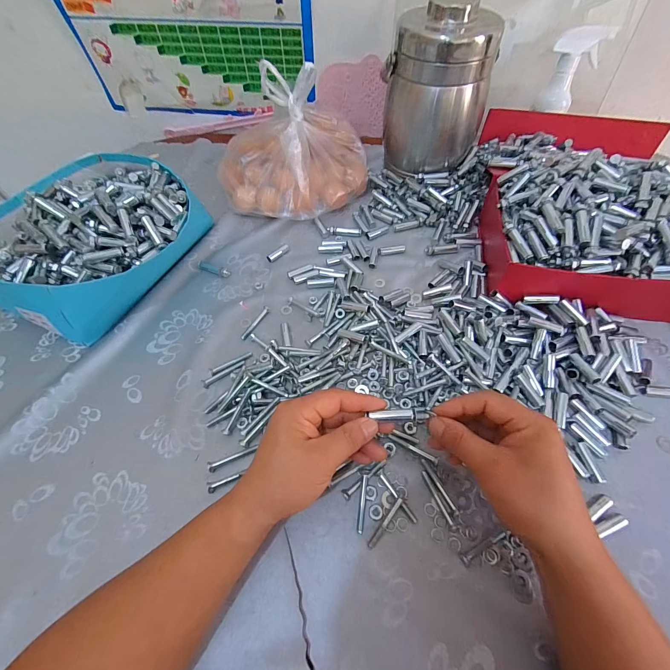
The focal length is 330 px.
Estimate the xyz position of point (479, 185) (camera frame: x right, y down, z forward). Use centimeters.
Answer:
(25.0, -25.8, 56.4)

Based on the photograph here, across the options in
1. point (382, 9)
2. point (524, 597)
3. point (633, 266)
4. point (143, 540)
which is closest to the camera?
point (524, 597)

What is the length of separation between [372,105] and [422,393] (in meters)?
0.628

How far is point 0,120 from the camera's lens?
88.2 cm

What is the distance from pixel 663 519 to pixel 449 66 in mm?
604

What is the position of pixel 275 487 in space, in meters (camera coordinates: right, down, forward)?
(-0.045, 0.115, 0.245)

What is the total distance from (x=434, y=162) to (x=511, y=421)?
1.610 ft

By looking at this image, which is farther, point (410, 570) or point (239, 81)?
point (239, 81)

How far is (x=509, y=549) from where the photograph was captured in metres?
0.294

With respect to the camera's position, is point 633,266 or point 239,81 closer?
point 633,266

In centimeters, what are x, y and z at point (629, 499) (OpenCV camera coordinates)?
(28.4, 15.8, 31.5)

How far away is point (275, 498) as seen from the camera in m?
0.246

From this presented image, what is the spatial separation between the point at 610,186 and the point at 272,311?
463 millimetres

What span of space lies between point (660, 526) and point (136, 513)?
1.630 feet

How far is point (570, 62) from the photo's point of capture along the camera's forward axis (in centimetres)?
53.5

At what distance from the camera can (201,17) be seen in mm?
595

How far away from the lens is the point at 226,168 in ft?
1.835

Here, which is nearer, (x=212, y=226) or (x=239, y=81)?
(x=212, y=226)

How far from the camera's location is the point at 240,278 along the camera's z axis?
0.495 metres

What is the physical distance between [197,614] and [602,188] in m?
0.612

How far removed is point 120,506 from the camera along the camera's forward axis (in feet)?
1.068

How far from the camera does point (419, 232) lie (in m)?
0.537

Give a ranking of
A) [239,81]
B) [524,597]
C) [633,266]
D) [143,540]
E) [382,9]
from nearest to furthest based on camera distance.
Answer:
[524,597]
[143,540]
[633,266]
[382,9]
[239,81]
